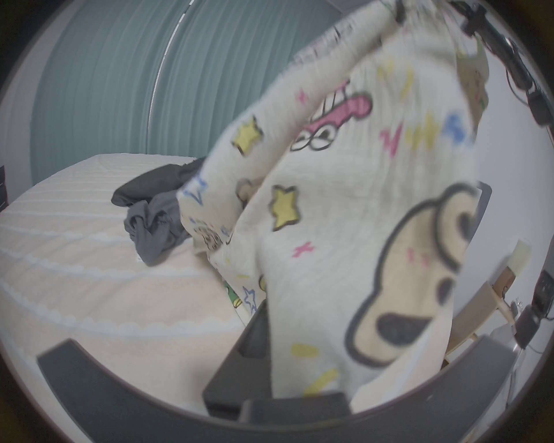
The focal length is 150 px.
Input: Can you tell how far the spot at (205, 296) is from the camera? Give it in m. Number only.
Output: 0.148
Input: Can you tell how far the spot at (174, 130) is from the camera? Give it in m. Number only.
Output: 1.019
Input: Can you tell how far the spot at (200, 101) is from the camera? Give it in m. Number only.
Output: 0.996
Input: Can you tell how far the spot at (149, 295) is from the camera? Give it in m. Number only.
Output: 0.123
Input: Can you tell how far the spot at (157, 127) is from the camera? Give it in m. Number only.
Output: 0.930
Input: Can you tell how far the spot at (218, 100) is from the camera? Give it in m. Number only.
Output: 1.061
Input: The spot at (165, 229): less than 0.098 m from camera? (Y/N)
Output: N
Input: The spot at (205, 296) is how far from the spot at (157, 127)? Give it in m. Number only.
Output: 1.511
